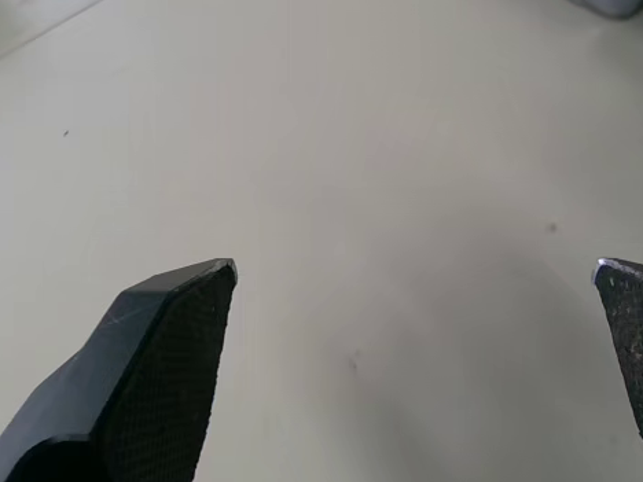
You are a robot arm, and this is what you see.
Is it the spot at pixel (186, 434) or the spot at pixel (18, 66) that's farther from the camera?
The spot at pixel (18, 66)
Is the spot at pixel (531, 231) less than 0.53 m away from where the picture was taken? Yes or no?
Yes
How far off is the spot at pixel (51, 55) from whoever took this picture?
0.318 m
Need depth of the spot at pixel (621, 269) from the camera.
0.090 m
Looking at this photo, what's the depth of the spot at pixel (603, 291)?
0.097 m
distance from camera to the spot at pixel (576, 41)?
0.271 m
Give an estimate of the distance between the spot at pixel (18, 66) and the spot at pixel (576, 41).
0.309 m
